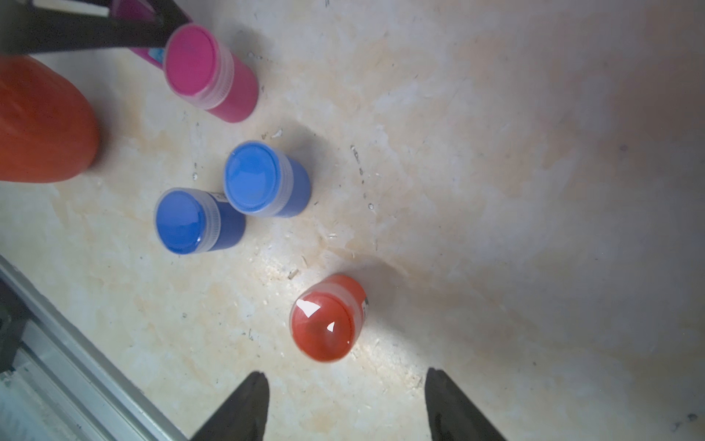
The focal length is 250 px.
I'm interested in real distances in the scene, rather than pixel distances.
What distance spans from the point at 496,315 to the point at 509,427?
5.4 cm

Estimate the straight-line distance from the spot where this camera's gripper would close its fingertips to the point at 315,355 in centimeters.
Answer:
2.1

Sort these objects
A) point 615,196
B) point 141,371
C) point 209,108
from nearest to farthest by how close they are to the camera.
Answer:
point 615,196 < point 209,108 < point 141,371

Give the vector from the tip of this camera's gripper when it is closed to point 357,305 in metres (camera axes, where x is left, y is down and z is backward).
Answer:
(-0.004, -0.018, -0.023)

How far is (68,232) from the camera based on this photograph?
0.650 feet

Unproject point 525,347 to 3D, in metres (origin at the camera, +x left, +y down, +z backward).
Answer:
(-0.087, 0.052, -0.121)

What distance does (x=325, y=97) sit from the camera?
138 millimetres

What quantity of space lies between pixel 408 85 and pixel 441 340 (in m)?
0.12

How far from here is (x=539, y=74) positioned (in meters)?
0.11

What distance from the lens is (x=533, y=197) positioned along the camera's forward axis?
116mm

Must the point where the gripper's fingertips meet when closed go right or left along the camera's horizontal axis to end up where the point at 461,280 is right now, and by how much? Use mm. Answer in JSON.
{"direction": "right", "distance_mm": 58}

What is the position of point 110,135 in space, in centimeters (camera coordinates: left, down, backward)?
(17.3, -6.6, -18.0)

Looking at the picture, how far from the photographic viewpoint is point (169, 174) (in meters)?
0.17

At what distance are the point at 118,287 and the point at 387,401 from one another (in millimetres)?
209

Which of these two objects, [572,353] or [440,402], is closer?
[440,402]

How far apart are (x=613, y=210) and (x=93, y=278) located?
1.091ft

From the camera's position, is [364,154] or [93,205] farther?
[93,205]

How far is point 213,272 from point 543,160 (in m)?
0.20

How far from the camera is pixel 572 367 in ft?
0.38

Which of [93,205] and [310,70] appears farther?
[93,205]

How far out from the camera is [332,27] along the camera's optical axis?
5.30 inches

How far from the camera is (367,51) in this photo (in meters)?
0.13

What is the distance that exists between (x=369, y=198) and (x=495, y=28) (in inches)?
3.71

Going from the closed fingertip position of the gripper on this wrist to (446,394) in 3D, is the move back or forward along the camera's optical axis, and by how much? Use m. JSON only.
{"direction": "back", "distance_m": 0.018}

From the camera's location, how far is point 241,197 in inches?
4.65

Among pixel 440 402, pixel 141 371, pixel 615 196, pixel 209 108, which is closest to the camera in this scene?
pixel 440 402

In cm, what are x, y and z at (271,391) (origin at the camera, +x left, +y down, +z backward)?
(4.9, 9.5, -15.9)
